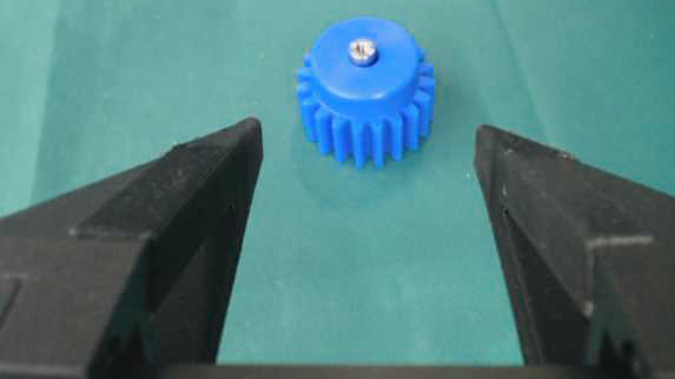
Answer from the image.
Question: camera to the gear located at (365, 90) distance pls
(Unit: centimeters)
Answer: Maybe 33.2 cm.

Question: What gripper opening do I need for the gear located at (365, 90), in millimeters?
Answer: Probably around 63 mm.

